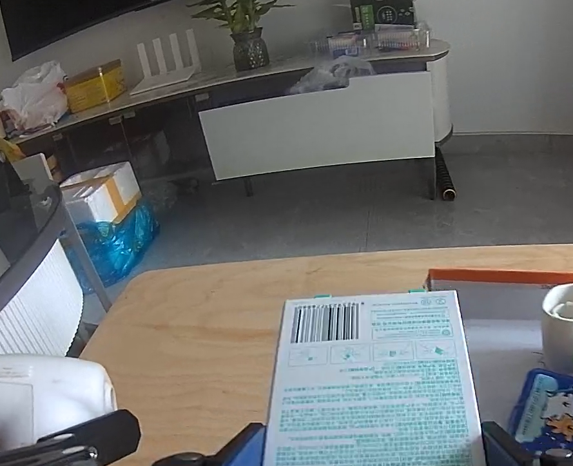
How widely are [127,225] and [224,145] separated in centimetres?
37.7

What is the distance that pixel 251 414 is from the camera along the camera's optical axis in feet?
1.109

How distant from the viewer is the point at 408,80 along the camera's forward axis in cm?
109.8

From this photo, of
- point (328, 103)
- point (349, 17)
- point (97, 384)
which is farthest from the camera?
point (349, 17)

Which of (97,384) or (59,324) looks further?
(59,324)

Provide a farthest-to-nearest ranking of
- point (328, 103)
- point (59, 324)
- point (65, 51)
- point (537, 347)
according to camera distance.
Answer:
1. point (65, 51)
2. point (328, 103)
3. point (59, 324)
4. point (537, 347)

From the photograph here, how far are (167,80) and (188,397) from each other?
4.478 feet

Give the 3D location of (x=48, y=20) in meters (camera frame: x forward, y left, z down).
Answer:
(1.561, 0.938, -0.842)

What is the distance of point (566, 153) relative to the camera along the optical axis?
1511mm

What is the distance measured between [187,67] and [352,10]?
578 mm

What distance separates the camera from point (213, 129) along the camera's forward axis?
1.250 metres

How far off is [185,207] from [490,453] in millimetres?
1628

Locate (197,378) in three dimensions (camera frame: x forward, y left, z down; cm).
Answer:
(38.7, 7.7, 11.8)

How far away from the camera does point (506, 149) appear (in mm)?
1573

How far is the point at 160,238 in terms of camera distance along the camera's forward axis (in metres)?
1.514

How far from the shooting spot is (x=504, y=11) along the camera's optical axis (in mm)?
1343

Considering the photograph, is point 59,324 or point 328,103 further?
point 328,103

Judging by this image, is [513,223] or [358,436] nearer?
[358,436]

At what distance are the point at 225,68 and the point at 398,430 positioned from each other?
60.24 inches

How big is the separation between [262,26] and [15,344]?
49.85 inches

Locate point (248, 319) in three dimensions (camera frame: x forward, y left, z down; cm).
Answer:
(44.1, 3.6, 7.9)

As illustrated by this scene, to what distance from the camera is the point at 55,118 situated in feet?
4.946

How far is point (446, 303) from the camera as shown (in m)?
0.146
